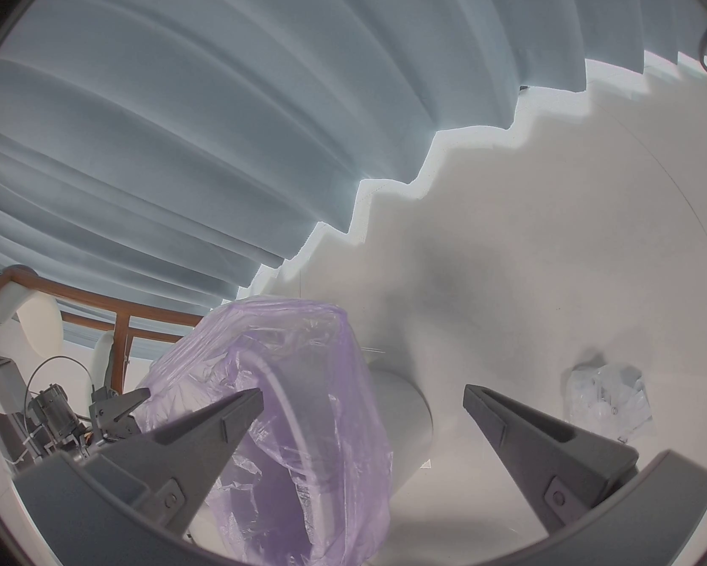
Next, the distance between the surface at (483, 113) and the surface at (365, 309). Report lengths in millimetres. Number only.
426

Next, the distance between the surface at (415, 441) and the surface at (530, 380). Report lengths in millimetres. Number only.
166

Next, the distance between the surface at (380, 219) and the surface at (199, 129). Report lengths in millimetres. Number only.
375

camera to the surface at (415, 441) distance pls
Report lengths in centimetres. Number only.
23.4

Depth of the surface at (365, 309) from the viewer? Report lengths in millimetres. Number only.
423

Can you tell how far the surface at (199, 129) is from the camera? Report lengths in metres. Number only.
0.243

